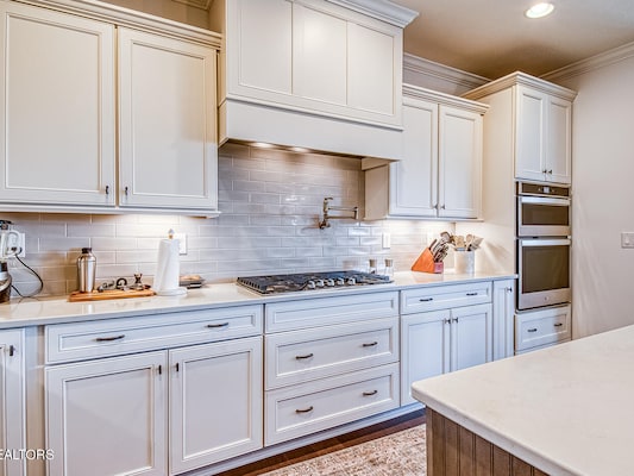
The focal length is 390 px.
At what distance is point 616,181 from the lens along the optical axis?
2.92 m

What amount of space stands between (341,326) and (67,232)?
62.5 inches

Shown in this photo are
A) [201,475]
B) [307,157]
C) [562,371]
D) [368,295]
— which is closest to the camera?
[562,371]

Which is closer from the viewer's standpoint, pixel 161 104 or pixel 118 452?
pixel 118 452

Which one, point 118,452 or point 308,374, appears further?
point 308,374

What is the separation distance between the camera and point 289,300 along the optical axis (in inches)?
81.9

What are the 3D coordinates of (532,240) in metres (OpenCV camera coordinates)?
(1.71, 0.02, 2.99)

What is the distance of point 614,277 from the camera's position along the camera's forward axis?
2.94 meters

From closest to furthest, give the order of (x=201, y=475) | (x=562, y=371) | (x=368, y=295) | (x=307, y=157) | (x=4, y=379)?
(x=562, y=371) < (x=4, y=379) < (x=201, y=475) < (x=368, y=295) < (x=307, y=157)

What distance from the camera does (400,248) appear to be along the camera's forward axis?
10.5ft

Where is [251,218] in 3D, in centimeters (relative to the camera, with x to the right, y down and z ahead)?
(-44, -13, 261)

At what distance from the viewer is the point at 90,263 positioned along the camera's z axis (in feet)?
6.82

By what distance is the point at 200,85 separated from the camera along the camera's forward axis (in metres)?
2.15

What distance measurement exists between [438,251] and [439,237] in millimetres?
299

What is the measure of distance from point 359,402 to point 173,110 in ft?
6.47

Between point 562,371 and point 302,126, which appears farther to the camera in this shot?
point 302,126

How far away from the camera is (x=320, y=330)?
217 cm

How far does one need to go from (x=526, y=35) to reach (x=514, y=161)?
2.96ft

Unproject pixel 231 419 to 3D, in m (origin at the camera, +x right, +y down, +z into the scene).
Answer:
(-0.43, 0.91, 1.95)

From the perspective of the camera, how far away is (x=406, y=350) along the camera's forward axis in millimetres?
2470

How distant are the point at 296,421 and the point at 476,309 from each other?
151 centimetres

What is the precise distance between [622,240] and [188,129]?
3.22 metres

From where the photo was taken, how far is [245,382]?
1975mm
